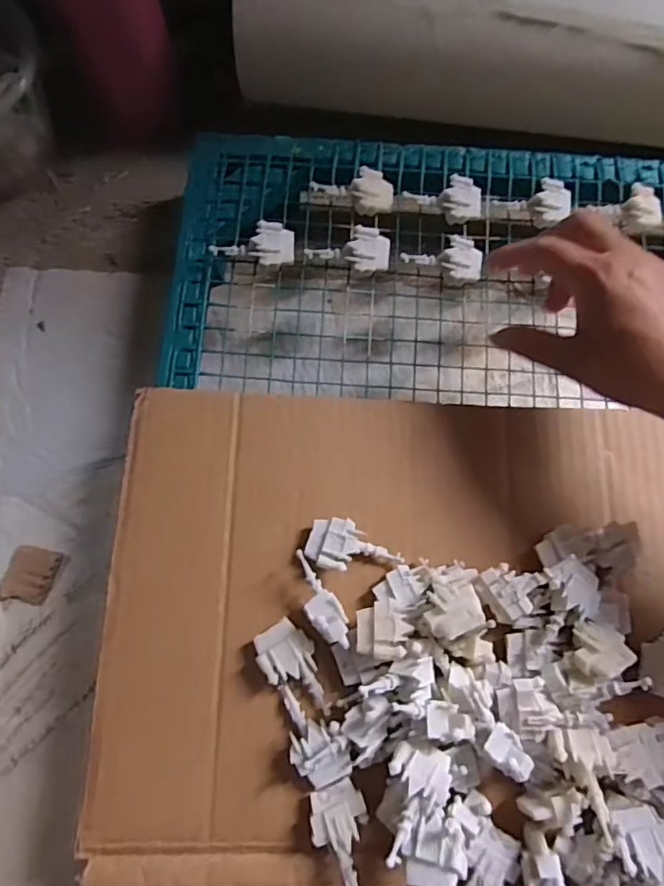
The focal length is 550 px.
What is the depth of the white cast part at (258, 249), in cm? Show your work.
Edge pixels: (209, 247), (294, 261)
Actual size ≈ 5.7 cm
Apparent size = √((294 - 209)² + (261 - 247)²) = 86 px
Distance from the camera = focal length · actual size / apparent size = 550 · 5.7 / 86 = 36.5 cm
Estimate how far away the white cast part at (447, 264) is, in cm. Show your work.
Edge pixels: (400, 253), (480, 279)
Actual size ≈ 5.6 cm
Apparent size = √((480 - 400)² + (279 - 253)²) = 84 px
Distance from the camera = focal length · actual size / apparent size = 550 · 5.6 / 84 = 36.7 cm
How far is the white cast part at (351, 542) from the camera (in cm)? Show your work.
Edge pixels: (305, 558), (403, 558)
Actual size ≈ 5.6 cm
Apparent size = 403 - 305 = 98 px
Distance from the camera = focal length · actual size / apparent size = 550 · 5.6 / 98 = 31.4 cm
